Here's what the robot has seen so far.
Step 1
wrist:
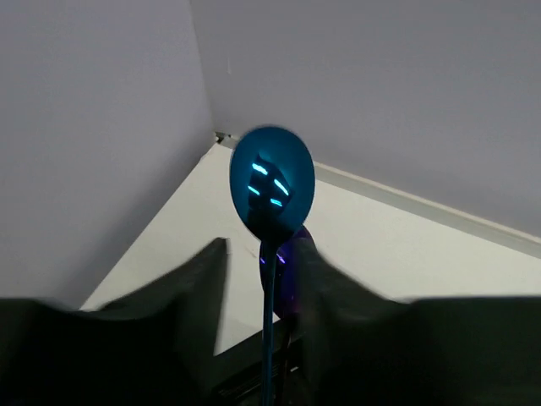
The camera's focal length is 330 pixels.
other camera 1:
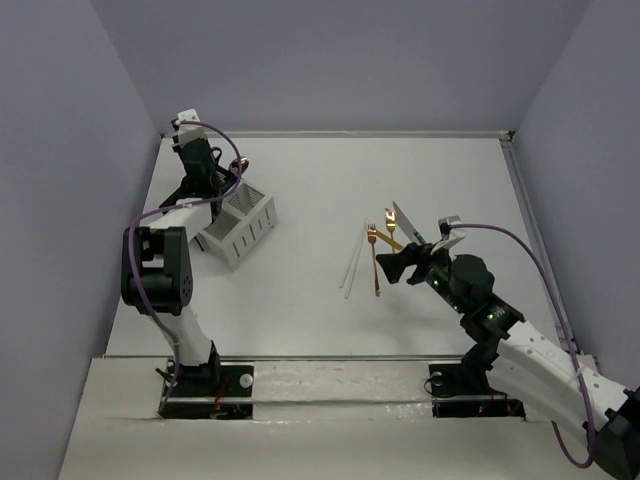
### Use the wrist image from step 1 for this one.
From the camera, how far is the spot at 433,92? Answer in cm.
about 32.6 cm

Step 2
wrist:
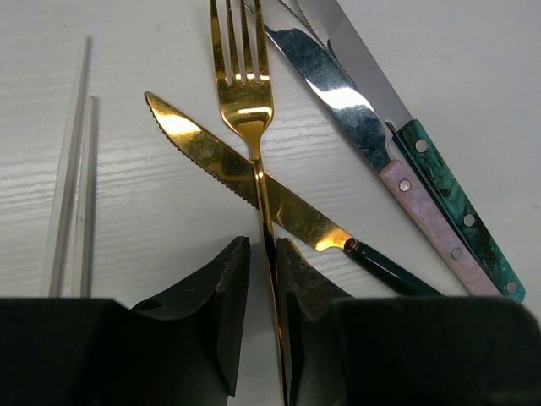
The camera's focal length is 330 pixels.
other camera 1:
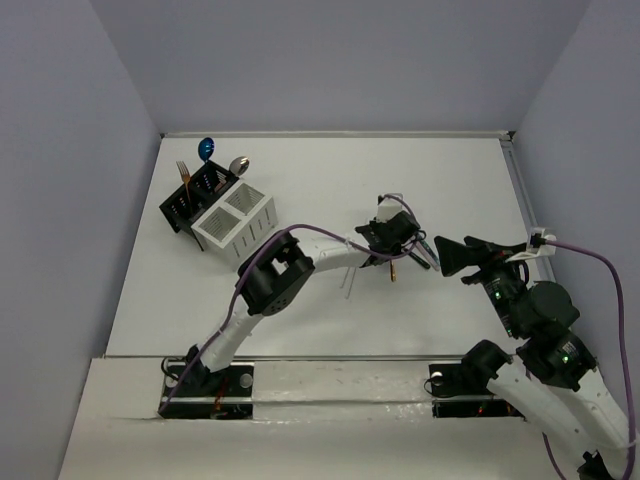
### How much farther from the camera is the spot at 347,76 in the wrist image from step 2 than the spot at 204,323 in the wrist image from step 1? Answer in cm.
5.0 cm

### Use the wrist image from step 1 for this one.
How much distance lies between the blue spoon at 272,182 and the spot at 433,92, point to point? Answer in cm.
about 27.4 cm

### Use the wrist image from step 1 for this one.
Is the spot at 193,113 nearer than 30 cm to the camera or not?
no

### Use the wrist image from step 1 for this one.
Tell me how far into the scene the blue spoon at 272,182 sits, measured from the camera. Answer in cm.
about 12.9 cm

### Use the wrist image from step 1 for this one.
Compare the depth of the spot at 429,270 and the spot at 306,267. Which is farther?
the spot at 429,270

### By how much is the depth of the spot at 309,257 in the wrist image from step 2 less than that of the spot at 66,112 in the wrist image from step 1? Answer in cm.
11.3 cm

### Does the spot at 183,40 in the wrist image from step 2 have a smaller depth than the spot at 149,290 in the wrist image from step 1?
no

